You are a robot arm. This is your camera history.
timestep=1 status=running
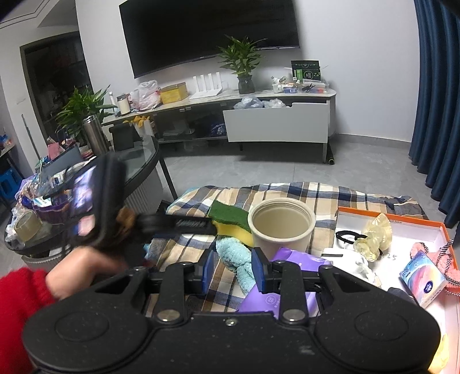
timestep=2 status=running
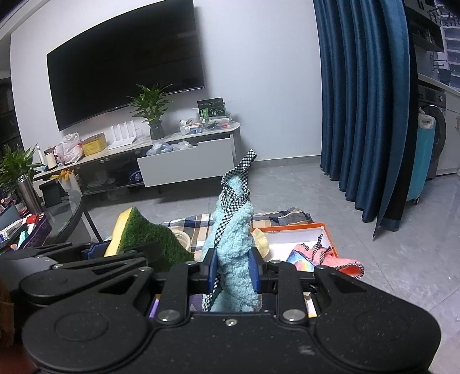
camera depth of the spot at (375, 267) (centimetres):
79.5
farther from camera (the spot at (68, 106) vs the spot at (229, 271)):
spot at (68, 106)
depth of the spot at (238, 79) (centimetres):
149.0
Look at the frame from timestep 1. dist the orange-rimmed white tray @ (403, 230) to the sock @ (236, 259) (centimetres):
31.2
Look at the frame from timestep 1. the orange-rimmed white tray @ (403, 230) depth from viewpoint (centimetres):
30.2
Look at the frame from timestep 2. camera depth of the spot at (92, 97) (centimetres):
134.1
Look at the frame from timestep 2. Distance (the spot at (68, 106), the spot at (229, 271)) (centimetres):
205.8
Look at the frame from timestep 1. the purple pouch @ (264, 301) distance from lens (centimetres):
19.3
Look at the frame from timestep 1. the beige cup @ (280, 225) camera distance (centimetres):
31.6
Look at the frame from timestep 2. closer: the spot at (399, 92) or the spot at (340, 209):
spot at (399, 92)
